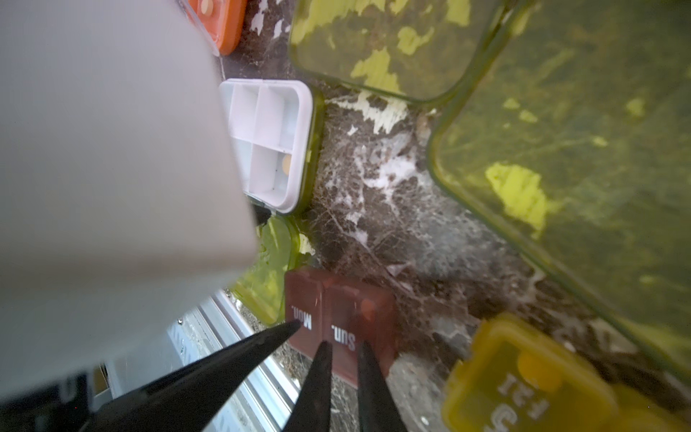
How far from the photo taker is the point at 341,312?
0.348 feet

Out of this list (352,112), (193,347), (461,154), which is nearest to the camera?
(461,154)

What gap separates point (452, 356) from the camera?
0.329 feet

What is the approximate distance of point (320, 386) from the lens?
0.070 metres

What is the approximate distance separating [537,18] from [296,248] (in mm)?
139

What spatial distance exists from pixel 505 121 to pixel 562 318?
63 millimetres

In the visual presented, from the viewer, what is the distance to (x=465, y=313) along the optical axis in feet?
0.315

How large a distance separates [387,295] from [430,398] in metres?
0.046

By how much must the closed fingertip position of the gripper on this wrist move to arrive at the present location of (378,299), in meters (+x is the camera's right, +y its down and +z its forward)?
(0.015, -0.018, 0.008)

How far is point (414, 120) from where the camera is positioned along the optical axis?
0.103 metres

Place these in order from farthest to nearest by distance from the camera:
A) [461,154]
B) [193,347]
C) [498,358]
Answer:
[193,347] > [461,154] > [498,358]

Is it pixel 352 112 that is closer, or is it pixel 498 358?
pixel 498 358

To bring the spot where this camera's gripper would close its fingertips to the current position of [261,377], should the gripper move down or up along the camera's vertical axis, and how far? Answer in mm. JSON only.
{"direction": "down", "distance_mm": 66}

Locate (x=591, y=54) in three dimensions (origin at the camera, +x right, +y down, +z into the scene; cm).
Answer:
(7.2, -4.4, 7.0)

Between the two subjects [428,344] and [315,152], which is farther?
[315,152]

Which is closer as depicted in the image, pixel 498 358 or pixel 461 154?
pixel 498 358

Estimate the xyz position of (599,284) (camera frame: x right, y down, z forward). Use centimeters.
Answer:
(7.7, 1.9, 7.2)

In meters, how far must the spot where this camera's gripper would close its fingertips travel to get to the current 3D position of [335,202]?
0.070

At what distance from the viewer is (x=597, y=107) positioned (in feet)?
0.229

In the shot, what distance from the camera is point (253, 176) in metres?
0.145

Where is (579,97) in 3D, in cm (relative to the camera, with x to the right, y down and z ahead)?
(7.1, -3.3, 7.2)

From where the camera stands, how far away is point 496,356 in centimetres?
7.0

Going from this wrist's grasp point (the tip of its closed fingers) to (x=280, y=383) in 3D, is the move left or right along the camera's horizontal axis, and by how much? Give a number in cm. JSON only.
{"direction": "left", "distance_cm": 4.6}

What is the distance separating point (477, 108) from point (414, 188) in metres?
0.035

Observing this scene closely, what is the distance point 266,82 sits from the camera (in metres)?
0.138

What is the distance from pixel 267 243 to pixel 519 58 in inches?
6.22

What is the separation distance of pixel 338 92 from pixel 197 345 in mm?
268
